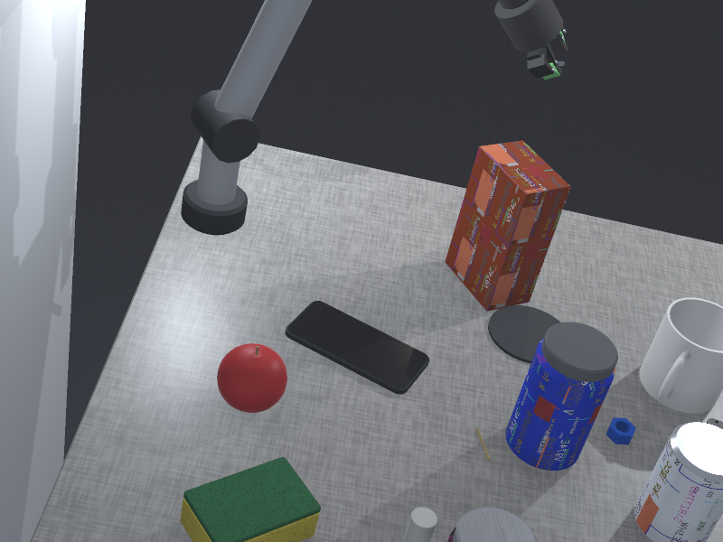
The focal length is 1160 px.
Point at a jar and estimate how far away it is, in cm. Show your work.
Position in the image: (561, 396)
Endpoints: (535, 466), (589, 326)
Size in pixels = √((589 − 535)² + (466 − 326)²) = 150 px
Actual size ≈ 15.0 cm
Depth = focal length × actual size / size in pixels = 1160 × 15.0 / 150 = 116.0 cm
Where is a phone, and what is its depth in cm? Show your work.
Position in the image: (358, 347)
Endpoints: (298, 316), (418, 377)
Size in pixels = √((418 − 298)² + (377 − 316)²) = 135 px
Actual size ≈ 14.8 cm
Depth = focal length × actual size / size in pixels = 1160 × 14.8 / 135 = 127.2 cm
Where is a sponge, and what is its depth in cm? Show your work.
Position in the image: (252, 507)
Endpoints: (189, 534), (310, 492)
Size in pixels = √((310 − 189)² + (534 − 492)²) = 128 px
Actual size ≈ 11.1 cm
Depth = focal length × actual size / size in pixels = 1160 × 11.1 / 128 = 100.6 cm
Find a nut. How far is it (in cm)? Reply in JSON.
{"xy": [621, 431], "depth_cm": 122.8}
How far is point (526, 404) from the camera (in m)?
1.132
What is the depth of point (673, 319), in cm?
129.7
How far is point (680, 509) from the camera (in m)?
1.073
